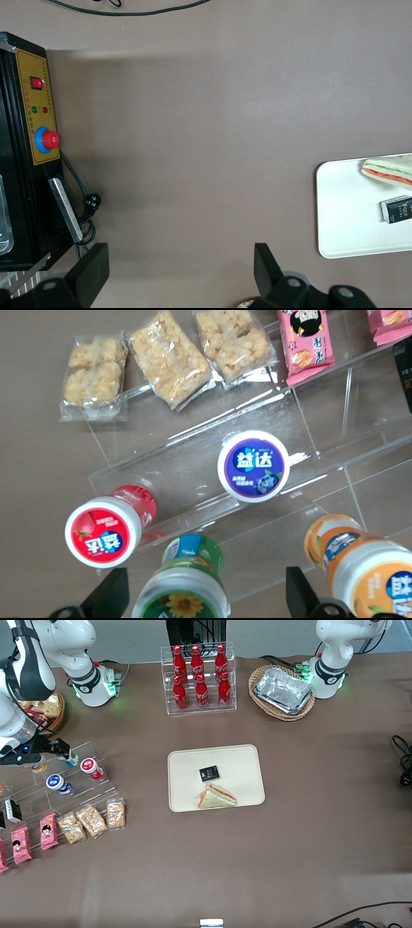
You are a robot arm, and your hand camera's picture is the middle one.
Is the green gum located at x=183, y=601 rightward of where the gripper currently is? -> No.
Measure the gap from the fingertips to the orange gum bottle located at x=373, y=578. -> Around 3.6 inches.
